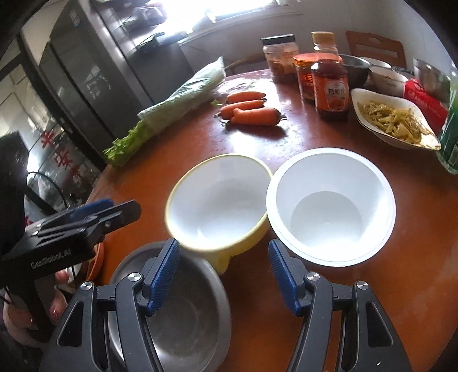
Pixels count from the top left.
1. Suppose another picture is butted against this photo's right edge. Is the small white bowl located at column 331, row 207 nearer that shared border than the opposite edge?
yes
2. Because of the small white bowl located at column 331, row 207, which side of the frame is the risky lane, left or right?
right
